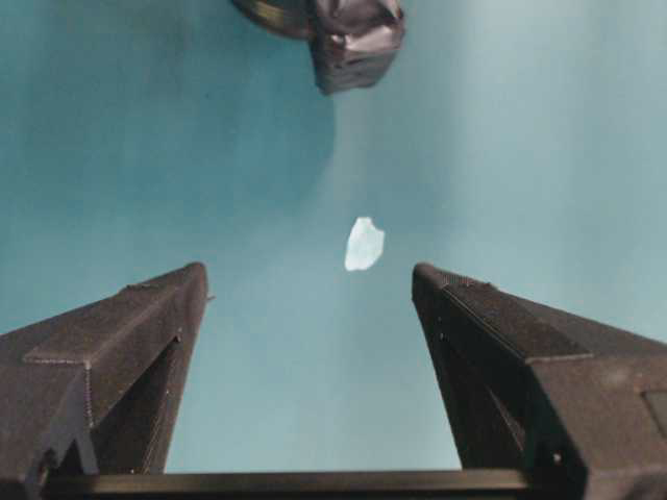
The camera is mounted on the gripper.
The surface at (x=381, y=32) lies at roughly 6 inches from the camera.
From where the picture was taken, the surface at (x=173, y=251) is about 9 inches away.
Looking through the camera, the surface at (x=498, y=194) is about 9 inches away.
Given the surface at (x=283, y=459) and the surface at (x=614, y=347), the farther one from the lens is the surface at (x=283, y=459).
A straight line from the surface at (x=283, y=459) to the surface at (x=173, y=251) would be 3 inches long.
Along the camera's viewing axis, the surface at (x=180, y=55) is 9 inches out.
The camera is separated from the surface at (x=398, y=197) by 9 inches.
